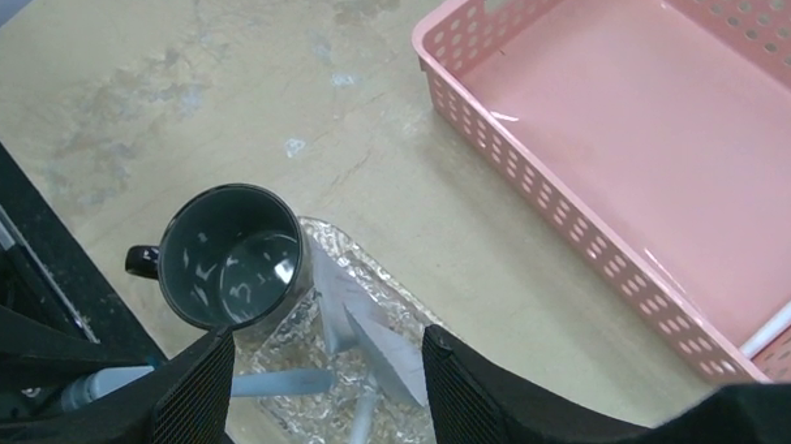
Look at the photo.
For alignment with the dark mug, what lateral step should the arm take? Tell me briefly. About 7.5 cm left, I think.
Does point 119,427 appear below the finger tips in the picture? Yes.
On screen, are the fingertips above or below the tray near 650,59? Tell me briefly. In the image, the fingertips are below the tray near 650,59.
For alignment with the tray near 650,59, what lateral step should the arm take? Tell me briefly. About 24.1 cm right, I think.
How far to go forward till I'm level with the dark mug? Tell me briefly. 19.1 cm.
